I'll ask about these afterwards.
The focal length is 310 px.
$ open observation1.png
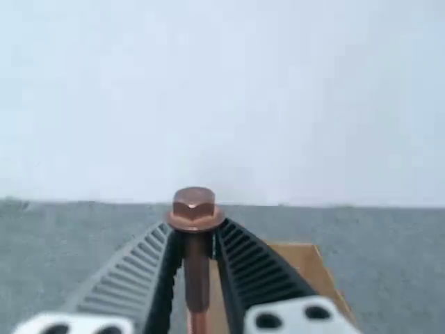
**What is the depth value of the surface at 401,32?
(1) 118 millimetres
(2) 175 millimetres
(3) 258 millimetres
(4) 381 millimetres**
(4)

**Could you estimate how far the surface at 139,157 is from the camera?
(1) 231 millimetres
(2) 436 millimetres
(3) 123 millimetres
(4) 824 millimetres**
(2)

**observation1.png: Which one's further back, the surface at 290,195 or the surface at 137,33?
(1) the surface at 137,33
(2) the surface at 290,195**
(2)

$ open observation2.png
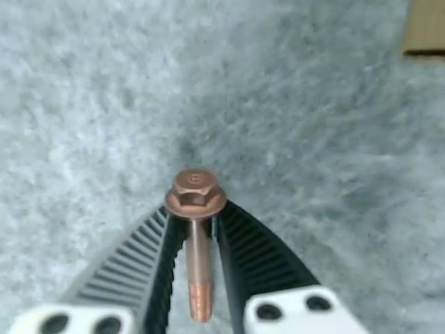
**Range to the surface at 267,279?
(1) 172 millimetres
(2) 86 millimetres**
(2)

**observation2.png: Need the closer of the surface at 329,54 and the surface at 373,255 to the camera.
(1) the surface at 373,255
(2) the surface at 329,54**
(2)

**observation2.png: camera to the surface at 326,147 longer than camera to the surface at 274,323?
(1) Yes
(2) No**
(1)

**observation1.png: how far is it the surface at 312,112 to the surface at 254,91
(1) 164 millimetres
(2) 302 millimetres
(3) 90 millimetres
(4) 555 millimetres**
(3)

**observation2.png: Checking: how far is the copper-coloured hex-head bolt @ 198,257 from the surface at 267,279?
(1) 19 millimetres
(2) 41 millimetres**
(2)

